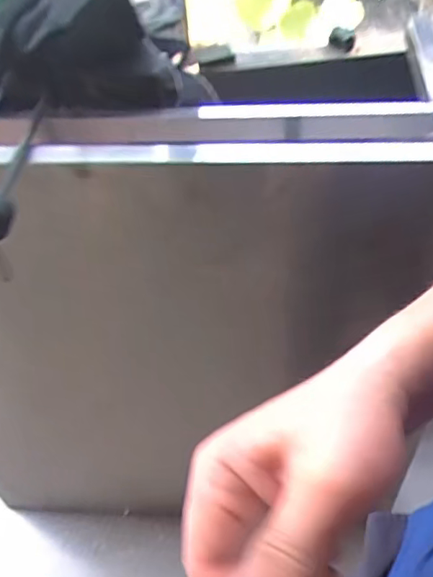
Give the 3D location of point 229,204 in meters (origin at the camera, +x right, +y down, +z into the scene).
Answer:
(0.016, -0.098, 0.649)

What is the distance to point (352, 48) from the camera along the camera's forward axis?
1.276 metres

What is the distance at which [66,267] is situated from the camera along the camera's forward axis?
769 millimetres

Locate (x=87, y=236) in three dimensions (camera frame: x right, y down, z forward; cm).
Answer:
(-16.9, -6.6, 71.9)

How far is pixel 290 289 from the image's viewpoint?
0.701 metres

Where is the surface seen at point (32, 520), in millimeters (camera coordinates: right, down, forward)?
(-486, 614, 1362)

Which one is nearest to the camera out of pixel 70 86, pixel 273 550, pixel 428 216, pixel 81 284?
pixel 273 550

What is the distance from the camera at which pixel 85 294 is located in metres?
0.803

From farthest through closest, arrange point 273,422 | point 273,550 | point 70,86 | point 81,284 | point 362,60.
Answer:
point 362,60, point 70,86, point 81,284, point 273,422, point 273,550

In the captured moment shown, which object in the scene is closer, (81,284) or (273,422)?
(273,422)

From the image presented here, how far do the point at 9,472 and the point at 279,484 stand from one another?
1.166m

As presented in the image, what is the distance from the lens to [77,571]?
1262 millimetres

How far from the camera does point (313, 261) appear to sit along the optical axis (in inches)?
26.15

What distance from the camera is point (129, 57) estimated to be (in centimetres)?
81.8

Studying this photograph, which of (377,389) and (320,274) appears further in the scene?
(320,274)

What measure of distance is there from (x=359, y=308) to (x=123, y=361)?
0.409 m

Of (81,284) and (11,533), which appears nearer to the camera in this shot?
(81,284)

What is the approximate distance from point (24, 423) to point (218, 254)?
621 millimetres

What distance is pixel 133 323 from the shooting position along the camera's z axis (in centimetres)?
83.2

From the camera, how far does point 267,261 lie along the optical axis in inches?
26.76

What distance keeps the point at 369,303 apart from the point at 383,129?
0.255 m

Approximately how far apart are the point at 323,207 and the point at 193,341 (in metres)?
0.318

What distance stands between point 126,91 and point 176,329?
1.206 ft
